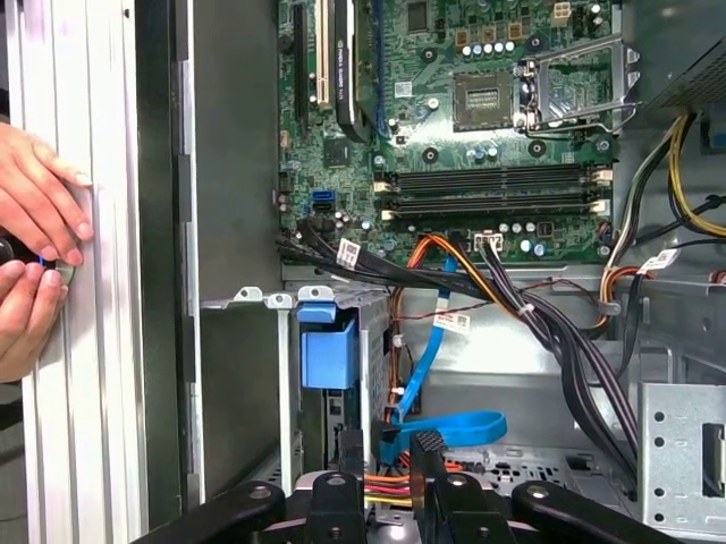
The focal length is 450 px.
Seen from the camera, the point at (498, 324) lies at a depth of 34.7 cm.
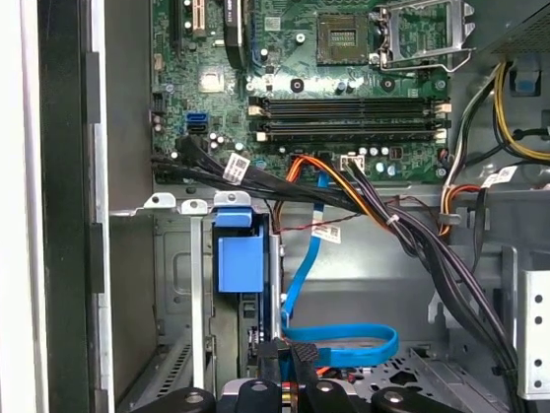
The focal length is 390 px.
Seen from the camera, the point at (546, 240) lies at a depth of 22.0 cm.
